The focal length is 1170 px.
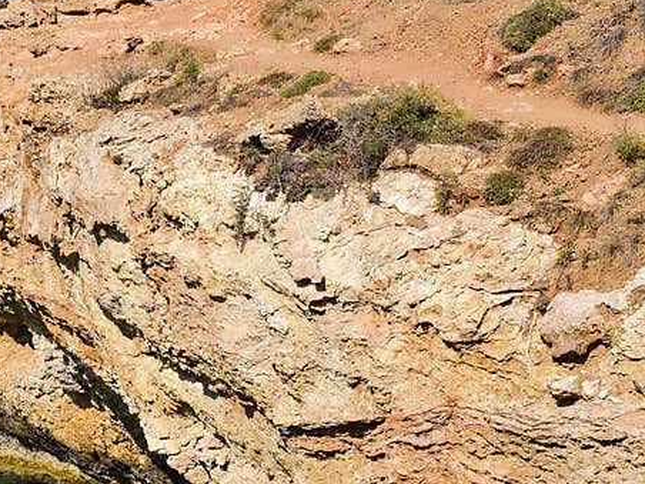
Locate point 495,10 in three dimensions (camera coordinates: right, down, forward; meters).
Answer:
(3.44, -4.59, 23.75)

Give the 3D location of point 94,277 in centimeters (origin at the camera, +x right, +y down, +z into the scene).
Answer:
(-409, 64, 2079)

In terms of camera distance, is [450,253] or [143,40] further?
[143,40]

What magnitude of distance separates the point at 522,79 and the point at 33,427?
12.5 metres

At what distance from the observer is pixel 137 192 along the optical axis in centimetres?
1944

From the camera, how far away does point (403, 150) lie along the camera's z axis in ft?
60.1

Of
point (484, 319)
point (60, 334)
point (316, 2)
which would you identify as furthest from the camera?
point (316, 2)

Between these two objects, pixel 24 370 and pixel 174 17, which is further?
pixel 174 17

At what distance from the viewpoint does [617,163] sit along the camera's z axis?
17572mm

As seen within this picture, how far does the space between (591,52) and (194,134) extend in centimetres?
711

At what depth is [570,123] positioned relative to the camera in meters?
19.1

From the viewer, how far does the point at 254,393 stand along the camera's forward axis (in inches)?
700

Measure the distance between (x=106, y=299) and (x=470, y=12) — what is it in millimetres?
9564

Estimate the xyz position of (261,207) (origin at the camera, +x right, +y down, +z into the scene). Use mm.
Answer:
(-925, -518, 17762)

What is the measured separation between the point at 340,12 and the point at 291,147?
357 inches

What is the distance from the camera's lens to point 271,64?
2351 cm

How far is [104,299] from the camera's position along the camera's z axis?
20588mm

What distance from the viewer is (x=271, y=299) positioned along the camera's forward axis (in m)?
17.4

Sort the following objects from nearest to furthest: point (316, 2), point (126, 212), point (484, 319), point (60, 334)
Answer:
point (484, 319) → point (126, 212) → point (60, 334) → point (316, 2)

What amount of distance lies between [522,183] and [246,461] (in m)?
6.37

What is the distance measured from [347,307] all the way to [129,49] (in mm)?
11181

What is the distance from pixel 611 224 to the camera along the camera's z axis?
1637cm

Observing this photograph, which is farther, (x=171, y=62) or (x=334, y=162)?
(x=171, y=62)
